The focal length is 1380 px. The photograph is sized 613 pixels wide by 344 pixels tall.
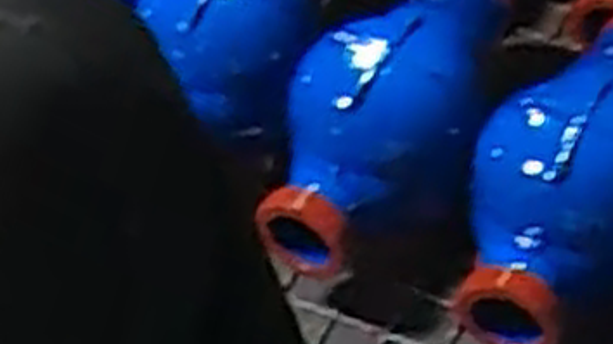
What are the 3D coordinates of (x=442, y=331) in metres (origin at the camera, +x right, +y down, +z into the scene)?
(0.081, 0.095, 0.821)

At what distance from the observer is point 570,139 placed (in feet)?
2.58

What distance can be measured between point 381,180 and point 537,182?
104mm

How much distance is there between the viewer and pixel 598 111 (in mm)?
771

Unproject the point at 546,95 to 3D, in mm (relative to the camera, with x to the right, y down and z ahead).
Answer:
(142, -45, 809)

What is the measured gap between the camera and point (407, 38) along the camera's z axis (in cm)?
83.2

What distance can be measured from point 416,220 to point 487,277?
108mm

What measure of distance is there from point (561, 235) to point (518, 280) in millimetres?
44

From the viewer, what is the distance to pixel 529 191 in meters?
0.80

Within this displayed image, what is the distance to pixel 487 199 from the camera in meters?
0.81

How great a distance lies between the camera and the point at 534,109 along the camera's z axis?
79.1cm

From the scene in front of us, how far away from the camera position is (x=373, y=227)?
859 millimetres

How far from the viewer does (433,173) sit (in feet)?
2.76

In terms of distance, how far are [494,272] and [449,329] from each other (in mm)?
81

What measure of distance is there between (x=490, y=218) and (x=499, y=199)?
0.02 meters

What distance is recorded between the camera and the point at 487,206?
807mm

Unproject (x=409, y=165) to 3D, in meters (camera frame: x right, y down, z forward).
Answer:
(0.063, -0.004, 0.847)

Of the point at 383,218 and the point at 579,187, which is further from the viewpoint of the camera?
the point at 383,218

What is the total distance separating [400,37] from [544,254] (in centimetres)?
17.5
